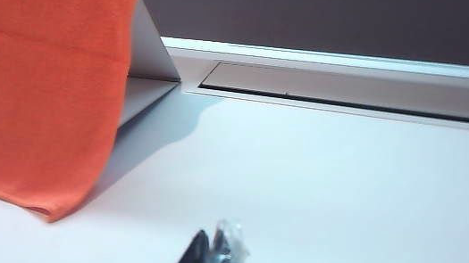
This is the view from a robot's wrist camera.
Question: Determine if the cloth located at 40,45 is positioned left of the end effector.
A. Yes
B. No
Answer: A. Yes

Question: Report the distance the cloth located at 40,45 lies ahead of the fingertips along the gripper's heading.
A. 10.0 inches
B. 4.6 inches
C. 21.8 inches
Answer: A. 10.0 inches

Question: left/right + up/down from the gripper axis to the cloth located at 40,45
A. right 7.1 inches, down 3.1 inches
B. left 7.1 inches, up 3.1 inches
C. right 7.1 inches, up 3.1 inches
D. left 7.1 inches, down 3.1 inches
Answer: D. left 7.1 inches, down 3.1 inches

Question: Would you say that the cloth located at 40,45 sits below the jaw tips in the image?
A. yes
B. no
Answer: B. no

